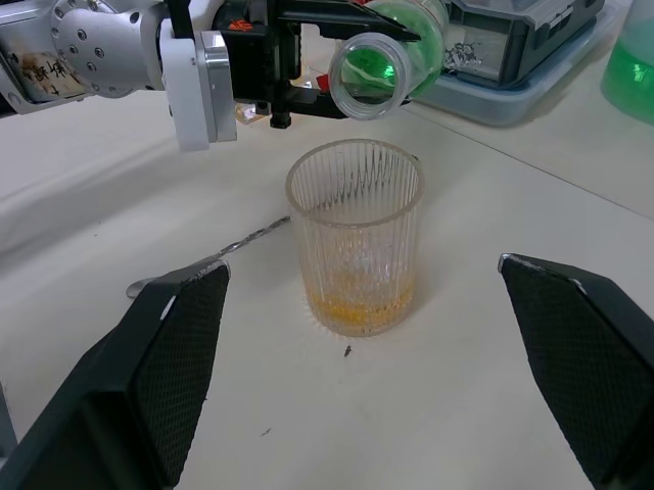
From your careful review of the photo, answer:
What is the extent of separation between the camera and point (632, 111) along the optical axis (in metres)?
0.362

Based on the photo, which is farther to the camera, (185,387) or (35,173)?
(35,173)

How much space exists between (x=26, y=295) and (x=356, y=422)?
237 mm

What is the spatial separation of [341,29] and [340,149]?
0.068 meters

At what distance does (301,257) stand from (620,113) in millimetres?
354

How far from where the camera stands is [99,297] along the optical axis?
26.7 centimetres

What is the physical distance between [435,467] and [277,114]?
0.216 m

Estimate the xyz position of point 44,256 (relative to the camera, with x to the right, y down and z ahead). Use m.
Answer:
(-0.210, 0.011, 0.296)

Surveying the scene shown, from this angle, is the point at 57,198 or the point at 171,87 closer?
the point at 171,87

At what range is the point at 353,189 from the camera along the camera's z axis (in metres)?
0.228

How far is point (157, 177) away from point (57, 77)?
126mm

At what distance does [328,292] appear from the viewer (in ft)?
0.714

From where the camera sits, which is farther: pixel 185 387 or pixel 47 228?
pixel 47 228

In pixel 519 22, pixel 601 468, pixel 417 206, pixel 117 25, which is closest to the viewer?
pixel 601 468

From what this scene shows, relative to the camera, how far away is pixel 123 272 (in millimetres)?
281

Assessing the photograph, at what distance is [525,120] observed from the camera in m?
0.380

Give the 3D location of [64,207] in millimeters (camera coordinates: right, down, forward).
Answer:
(-221, -29, 335)

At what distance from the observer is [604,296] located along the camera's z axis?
0.231ft

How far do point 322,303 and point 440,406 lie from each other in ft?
0.271

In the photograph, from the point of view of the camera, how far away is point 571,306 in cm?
7.4

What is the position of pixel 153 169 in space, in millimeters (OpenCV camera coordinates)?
(-158, -66, 366)

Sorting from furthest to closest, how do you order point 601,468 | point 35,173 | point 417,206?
point 35,173
point 417,206
point 601,468

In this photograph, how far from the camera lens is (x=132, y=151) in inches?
15.27
